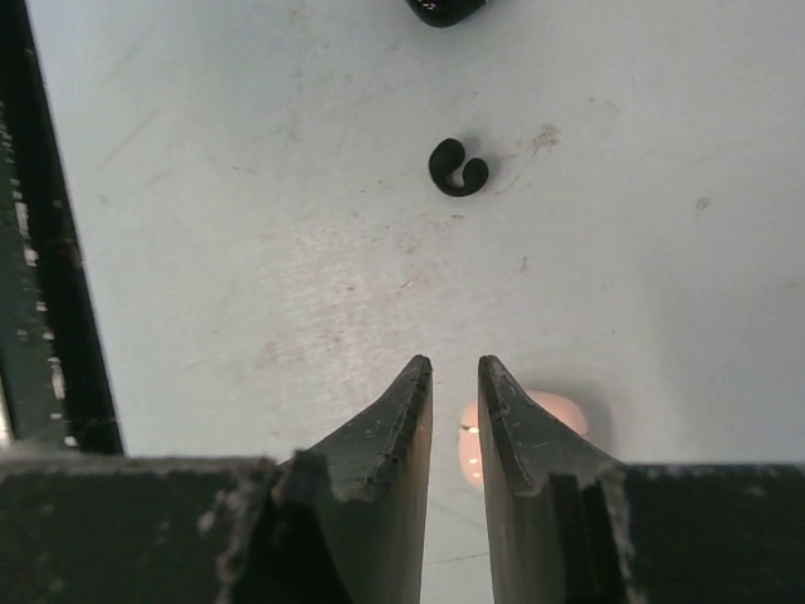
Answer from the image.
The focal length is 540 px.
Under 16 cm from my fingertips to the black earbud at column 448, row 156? Yep.
